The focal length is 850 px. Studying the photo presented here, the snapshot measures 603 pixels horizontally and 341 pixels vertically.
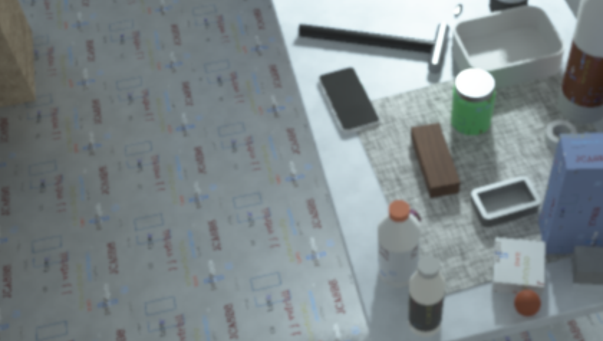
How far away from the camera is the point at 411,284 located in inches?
45.34

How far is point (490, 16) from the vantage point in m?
1.575

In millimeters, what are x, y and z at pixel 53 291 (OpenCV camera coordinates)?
(-699, 344, 2455)

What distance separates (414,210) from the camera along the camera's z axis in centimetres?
133.5

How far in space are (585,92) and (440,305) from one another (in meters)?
0.484

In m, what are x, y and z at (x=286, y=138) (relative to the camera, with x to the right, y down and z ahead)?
(-0.045, -0.100, 2.751)

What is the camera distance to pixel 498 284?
1239 mm

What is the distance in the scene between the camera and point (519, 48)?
1.580 m

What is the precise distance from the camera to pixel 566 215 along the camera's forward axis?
121.2 centimetres

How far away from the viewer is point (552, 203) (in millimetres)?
1229

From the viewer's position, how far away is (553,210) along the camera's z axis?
4.001 feet

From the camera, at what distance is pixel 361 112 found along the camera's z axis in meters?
1.501

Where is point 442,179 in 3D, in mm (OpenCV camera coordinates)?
(230, 14, 1366)
